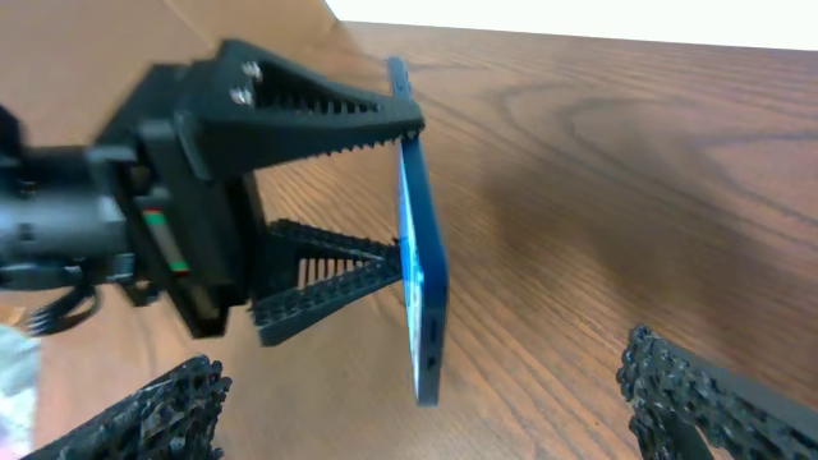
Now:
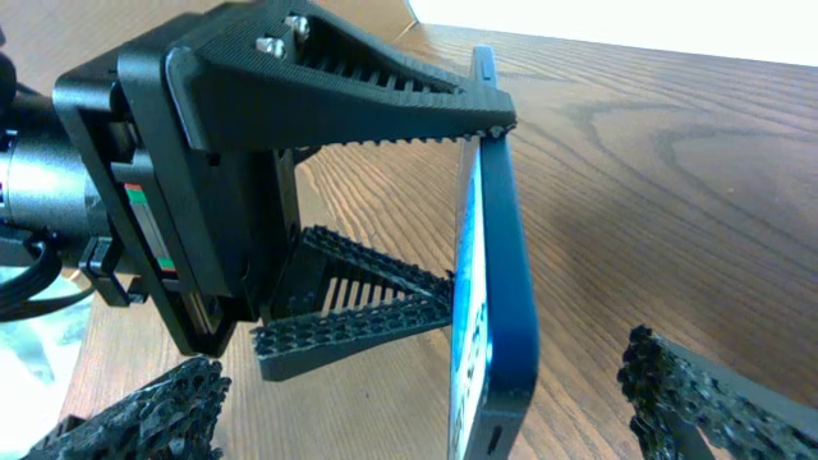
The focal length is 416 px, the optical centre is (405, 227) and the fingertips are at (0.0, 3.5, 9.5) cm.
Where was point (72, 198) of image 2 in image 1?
[96, 228]
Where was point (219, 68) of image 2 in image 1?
[213, 124]
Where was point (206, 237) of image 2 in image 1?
[210, 240]
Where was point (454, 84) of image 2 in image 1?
[376, 102]
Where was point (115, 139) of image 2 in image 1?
[132, 179]
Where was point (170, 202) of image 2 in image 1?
[183, 219]
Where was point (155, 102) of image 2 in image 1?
[170, 152]
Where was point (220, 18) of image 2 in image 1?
[198, 79]
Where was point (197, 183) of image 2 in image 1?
[202, 202]
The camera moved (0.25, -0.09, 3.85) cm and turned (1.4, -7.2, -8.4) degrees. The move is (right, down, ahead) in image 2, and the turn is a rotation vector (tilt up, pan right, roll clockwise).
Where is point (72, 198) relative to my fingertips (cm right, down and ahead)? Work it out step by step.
Match in image 1: (96, 228)
Lens distortion: small
Corrected for the turn = (96, 228) rotated by (-1.4, 7.2, 8.4) degrees = (173, 200)
Shift in x = 173 - 72 = 101 px
Pixels from centre = 173 - 405 = -232 px
Depth = (focal length * move right - pixels from centre * move ahead) / shift = (416 * 0.25 - (-232) * 3.85) / 101 = (104 - (-893.2)) / 101 = 997.2 / 101 = 9.9 cm
Right of the camera = (x - centre x) * depth / focal length = (72 - 405) * 9.9 / 416 = -7.9 cm
Down from the camera = (y - centre y) * depth / focal length = (198 - 227) * 9.9 / 416 = -0.7 cm
Offset = (right, down, depth) - fingertips = (-7.9, -0.7, 9.9) - (0.0, 3.5, 9.5) = (-7.9, -4.2, 0.4) cm
Between the fingers? no
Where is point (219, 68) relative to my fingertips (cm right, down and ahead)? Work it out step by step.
Match in image 1: (213, 124)
Lens distortion: small
Corrected for the turn = (213, 124) rotated by (-1.4, 7.2, 8.4) degrees = (289, 117)
Shift in x = 289 - 219 = 70 px
Pixels from centre = 289 - 405 = -116 px
Depth = (focal length * move right - pixels from centre * move ahead) / shift = (416 * 0.25 - (-116) * 3.85) / 70 = (104 - (-446.6)) / 70 = 550.6 / 70 = 7.9 cm
Right of the camera = (x - centre x) * depth / focal length = (219 - 405) * 7.9 / 416 = -3.5 cm
Down from the camera = (y - centre y) * depth / focal length = (68 - 227) * 7.9 / 416 = -3.0 cm
Offset = (right, down, depth) - fingertips = (-3.5, -3.0, 7.9) - (0.0, 3.5, 9.5) = (-3.5, -6.5, -1.6) cm
Between the fingers? no
